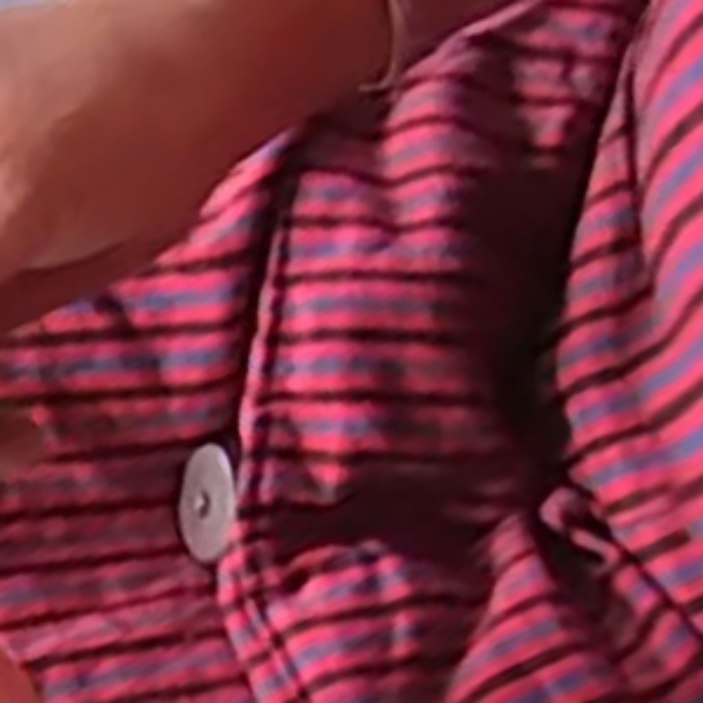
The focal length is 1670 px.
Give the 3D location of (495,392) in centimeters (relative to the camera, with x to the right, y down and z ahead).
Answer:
(3.7, 1.1, 43.8)

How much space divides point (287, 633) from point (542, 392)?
0.098 m

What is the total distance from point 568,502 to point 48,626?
140 millimetres

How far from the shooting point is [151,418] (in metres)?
0.439

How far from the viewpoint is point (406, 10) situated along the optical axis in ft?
1.211

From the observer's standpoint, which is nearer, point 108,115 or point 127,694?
point 108,115

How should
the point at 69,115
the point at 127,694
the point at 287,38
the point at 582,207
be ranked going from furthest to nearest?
the point at 582,207, the point at 127,694, the point at 287,38, the point at 69,115

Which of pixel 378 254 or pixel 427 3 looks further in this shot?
pixel 378 254

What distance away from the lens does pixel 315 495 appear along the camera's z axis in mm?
423

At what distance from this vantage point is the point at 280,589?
410 millimetres

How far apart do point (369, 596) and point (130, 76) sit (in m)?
0.155

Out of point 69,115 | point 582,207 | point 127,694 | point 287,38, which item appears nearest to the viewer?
point 69,115

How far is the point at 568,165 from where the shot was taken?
458 millimetres

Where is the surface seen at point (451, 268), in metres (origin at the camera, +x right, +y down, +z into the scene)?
(0.025, -0.021, 0.430)

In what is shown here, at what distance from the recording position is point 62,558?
0.433 metres

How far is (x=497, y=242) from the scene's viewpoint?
0.441 metres

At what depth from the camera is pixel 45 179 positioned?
29.3 cm

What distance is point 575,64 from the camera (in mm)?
469

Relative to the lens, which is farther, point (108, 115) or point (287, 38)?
point (287, 38)

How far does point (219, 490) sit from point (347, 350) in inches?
1.98

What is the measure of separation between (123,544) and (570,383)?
0.125 meters

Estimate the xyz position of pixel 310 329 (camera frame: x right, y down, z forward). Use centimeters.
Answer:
(-1.0, -0.6, 42.6)

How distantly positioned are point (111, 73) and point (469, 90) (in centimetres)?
16.5
